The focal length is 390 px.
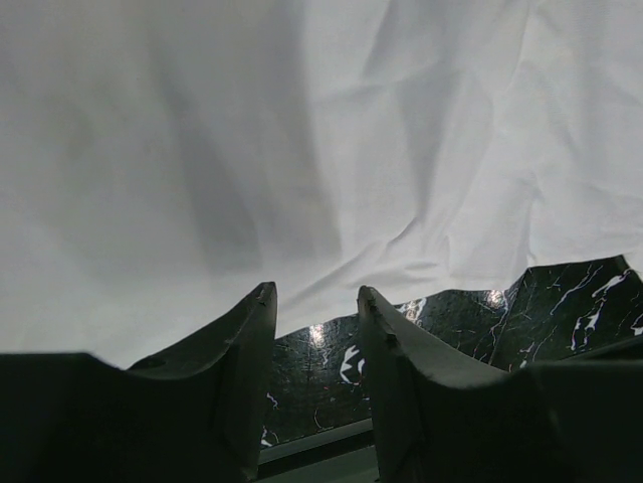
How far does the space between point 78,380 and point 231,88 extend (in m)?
0.102

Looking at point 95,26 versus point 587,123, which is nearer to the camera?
point 95,26

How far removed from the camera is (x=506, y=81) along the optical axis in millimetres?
141

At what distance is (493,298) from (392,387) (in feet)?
0.537

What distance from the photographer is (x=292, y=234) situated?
6.21 inches

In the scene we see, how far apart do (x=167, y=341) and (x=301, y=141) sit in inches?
4.19

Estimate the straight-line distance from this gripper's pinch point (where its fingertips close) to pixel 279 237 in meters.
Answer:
0.028

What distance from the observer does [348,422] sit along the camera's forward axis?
266mm

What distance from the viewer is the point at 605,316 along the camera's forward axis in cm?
27.4

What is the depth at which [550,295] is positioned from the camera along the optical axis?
0.237 metres

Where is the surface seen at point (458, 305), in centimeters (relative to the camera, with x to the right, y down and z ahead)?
(7.6, 3.4, 21.8)

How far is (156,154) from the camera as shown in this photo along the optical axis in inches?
4.88

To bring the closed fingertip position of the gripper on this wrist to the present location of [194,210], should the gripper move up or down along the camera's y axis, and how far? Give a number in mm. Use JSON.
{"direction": "up", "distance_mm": 32}

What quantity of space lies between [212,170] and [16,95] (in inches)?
2.17

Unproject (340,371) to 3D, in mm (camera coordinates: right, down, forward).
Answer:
(10, 73, 226)

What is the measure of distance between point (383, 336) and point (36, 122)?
112mm

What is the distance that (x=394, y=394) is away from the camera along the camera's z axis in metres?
0.079

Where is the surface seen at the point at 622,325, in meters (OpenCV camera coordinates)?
(0.224, 0.060, 0.290)

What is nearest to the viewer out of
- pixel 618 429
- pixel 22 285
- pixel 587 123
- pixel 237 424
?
pixel 618 429

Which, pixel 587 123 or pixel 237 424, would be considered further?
pixel 587 123

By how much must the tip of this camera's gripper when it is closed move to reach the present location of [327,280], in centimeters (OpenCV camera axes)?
(0.4, -0.3, 2.8)

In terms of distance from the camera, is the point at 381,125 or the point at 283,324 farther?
the point at 283,324

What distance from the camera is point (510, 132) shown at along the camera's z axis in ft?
0.510

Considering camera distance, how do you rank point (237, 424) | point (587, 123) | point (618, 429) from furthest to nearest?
1. point (587, 123)
2. point (237, 424)
3. point (618, 429)

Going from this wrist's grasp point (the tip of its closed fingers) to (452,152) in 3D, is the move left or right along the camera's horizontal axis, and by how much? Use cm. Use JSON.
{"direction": "right", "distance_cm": 5.3}

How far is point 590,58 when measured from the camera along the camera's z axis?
14.5cm

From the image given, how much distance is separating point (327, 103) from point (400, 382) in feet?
0.303
